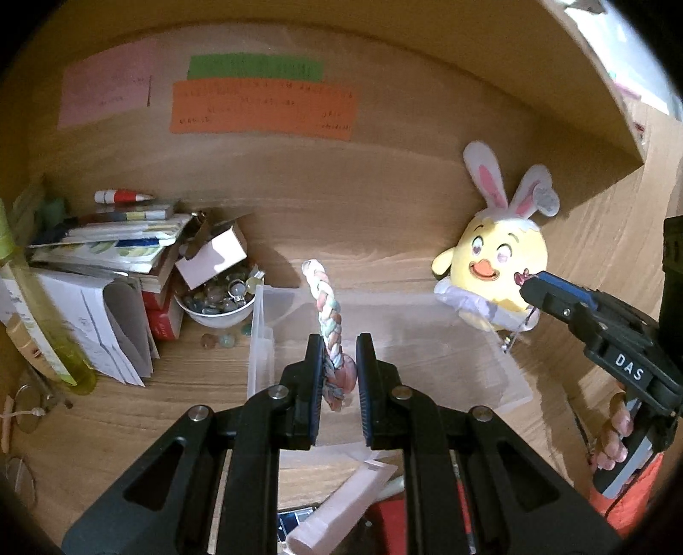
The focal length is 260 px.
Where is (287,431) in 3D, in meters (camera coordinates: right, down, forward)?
(-0.015, 0.045, 0.066)

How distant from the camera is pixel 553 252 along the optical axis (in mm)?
316

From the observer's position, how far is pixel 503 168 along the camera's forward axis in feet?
1.139

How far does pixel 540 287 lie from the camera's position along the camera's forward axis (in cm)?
13.7

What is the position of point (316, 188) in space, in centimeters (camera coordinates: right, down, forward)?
(-3.0, -10.6, 30.5)

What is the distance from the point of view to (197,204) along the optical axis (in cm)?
27.0

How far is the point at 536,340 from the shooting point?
345 millimetres

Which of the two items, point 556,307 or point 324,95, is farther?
point 324,95

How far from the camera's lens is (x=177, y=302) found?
9.44 inches

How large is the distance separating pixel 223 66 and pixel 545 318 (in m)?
0.560

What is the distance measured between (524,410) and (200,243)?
430 mm

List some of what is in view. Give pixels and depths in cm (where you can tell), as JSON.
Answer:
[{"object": "braided pastel rope", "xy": [328, 316]}, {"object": "clear plastic bin", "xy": [261, 342]}, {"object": "white bowl", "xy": [214, 311], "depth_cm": 24.4}, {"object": "pale pink tube", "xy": [342, 508]}]

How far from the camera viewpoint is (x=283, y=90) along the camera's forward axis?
22.3 centimetres

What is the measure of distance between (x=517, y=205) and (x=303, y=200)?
0.309 metres

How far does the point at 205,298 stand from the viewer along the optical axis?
248mm

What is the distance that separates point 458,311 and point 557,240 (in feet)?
0.693

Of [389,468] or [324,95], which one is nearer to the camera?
[389,468]

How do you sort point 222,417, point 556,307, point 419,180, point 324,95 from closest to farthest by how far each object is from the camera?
point 222,417 → point 556,307 → point 324,95 → point 419,180
